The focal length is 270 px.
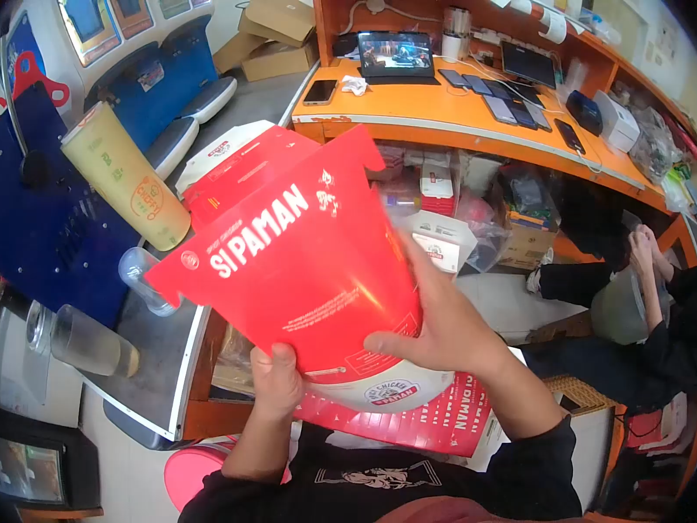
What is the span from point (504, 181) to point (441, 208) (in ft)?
1.618

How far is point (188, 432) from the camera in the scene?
311 millimetres

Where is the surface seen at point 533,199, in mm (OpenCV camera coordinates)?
(856, -281, 1003)

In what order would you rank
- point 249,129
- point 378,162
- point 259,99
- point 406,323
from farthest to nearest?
point 259,99 > point 249,129 > point 406,323 > point 378,162

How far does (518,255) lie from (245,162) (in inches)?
43.17

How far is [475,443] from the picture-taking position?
0.321m

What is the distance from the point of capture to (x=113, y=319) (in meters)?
0.380

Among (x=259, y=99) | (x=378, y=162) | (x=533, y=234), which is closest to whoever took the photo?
(x=378, y=162)

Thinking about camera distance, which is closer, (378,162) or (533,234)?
(378,162)

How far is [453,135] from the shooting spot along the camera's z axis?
24.20 inches

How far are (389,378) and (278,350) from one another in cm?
13.5

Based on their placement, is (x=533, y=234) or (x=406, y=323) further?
(x=533, y=234)

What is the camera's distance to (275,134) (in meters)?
0.572

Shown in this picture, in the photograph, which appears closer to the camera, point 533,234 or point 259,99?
point 259,99

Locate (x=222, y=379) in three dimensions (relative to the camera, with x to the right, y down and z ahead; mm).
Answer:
(-344, 328, 634)

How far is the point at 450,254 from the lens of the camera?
87.7 centimetres

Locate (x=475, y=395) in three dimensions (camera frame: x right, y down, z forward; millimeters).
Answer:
(206, 215, 360)

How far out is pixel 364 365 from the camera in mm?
271

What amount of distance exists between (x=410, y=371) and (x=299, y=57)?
3.257 feet

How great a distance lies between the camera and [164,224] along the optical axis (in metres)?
0.413

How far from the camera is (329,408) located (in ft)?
1.388

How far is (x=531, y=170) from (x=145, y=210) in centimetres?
140.0

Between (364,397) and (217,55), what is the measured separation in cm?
122.7
